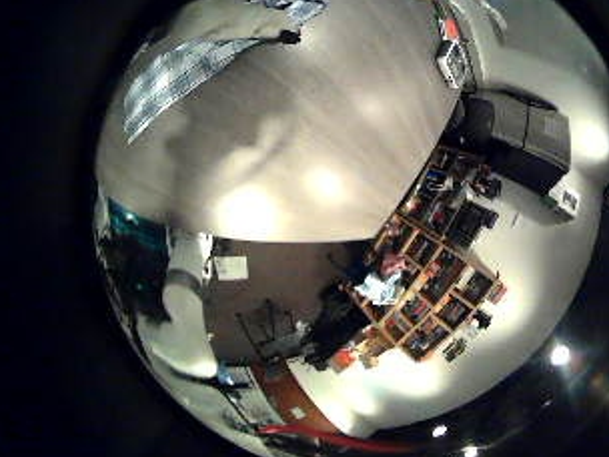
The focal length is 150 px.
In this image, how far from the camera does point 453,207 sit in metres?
1.291

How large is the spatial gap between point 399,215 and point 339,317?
5.578ft

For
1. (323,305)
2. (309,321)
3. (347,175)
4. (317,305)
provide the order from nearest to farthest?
(347,175), (323,305), (317,305), (309,321)

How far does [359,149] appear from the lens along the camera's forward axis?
11.99 inches

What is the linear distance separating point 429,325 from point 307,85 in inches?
92.12

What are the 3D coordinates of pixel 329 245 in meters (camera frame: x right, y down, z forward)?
(0.273, 0.196, 1.718)

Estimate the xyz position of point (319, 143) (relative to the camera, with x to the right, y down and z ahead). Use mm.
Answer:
(21, -168, 273)

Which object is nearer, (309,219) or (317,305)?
(309,219)

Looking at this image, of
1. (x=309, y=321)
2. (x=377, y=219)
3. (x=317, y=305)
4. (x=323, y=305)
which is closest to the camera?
(x=377, y=219)

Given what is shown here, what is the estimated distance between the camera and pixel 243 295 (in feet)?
5.490

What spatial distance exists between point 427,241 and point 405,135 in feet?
6.108

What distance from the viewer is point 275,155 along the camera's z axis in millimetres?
266

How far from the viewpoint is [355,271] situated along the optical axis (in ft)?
6.579

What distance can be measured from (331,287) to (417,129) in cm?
229.7

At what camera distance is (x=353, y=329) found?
7.121 feet

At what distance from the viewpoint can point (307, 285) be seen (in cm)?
198.3

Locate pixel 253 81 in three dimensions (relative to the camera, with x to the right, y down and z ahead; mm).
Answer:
(-108, -220, 177)

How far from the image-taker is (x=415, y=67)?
0.177 m

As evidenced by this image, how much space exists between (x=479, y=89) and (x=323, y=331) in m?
4.205

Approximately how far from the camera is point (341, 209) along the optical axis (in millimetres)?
395

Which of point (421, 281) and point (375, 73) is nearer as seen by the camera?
point (375, 73)

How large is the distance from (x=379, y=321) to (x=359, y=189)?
7.177ft

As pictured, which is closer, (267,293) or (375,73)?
(375,73)
